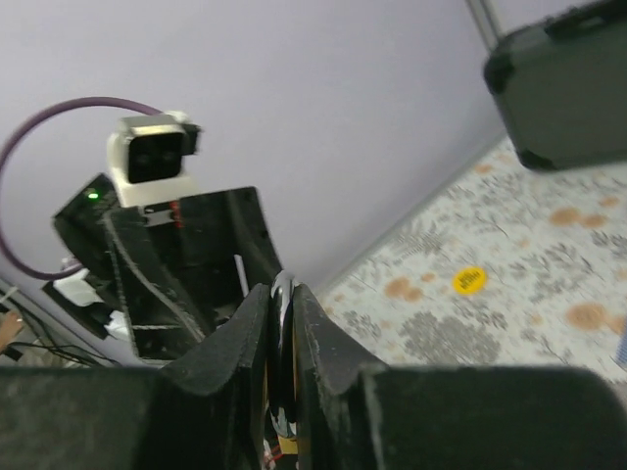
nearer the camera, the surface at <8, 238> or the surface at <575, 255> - The surface at <575, 255>
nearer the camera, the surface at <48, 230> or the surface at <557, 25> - The surface at <557, 25>
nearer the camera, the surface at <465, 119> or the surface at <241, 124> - The surface at <241, 124>
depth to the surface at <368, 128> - 86.6 cm
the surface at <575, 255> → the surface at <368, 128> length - 44.3 cm
